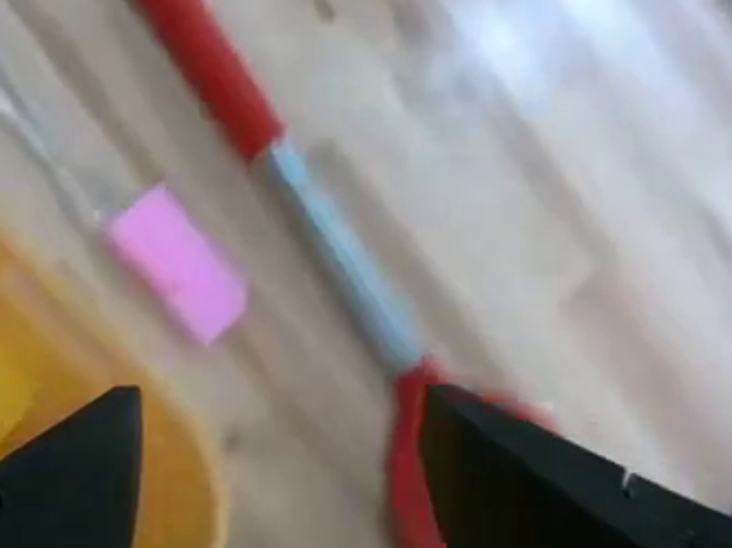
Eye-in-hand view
- Which is closer to the camera if you compare the surface at (279, 116) and the point @ (169, 259)?
- Between the point @ (169, 259) and the surface at (279, 116), the nearer to the camera turns out to be the point @ (169, 259).
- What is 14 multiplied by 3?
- 42
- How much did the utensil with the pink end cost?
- The photo doesn't show its price, so I can't tell.
- Distance of the spatula @ (257, 129) from camera < 45 cm?
- Yes.
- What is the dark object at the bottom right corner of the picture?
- A gripper finger
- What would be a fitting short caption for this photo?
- Kitchen utensils on a wooden surface
